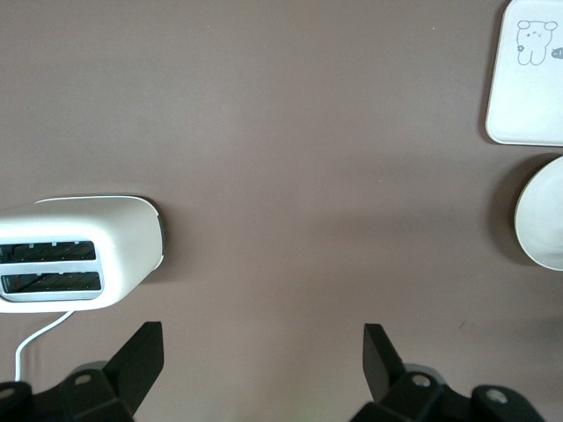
The estimated depth of pixel (x=83, y=148) from the camera is 21.9 inches.
Looking through the camera, pixel (x=62, y=176) is about 22.2 inches away.
Along the camera's viewing axis, pixel (x=173, y=205) is 22.7 inches out.
In the real scene, pixel (x=380, y=136) and pixel (x=62, y=176) are separated by 20.9 inches, point to point.
Seen from the camera, pixel (x=395, y=171) lies at a depth of 22.3 inches.
The segment joining pixel (x=83, y=148) and pixel (x=253, y=170) has a length of 11.1 inches.
